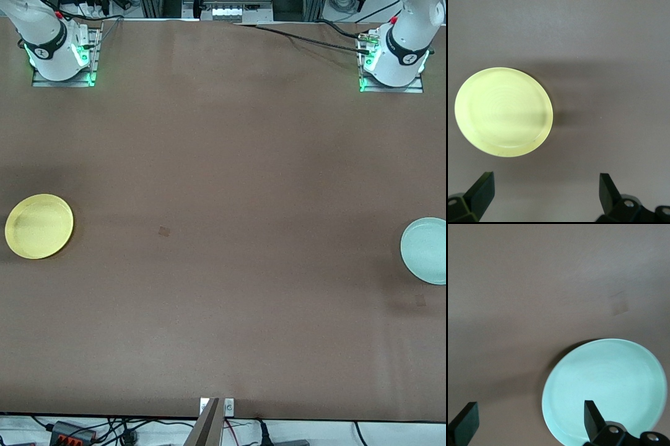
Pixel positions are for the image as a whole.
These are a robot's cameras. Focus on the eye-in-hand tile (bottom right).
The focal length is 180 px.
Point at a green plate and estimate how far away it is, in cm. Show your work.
Position in the image: (611, 383)
Edge pixels: (542, 399), (666, 381)
Size in pixels = √((666 - 542)² + (399 - 381)²) = 125 px
Physical size ≈ 19.0 cm
Depth = focal length · physical size / size in pixels = 180 · 19.0 / 125 = 27.4 cm
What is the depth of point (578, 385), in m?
0.267
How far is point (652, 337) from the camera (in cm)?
26.4
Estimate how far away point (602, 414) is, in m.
0.281
